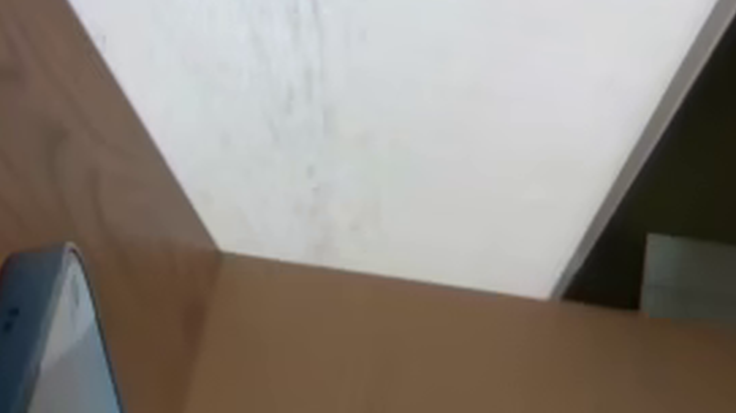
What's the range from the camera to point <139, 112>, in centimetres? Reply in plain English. Point <139, 112> sits 68.2 centimetres from the camera.
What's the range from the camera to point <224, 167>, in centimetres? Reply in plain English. Point <224, 167> sits 76.3 centimetres from the camera.
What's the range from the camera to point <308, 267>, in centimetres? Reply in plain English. Point <308, 267> sits 98.6 centimetres from the camera.
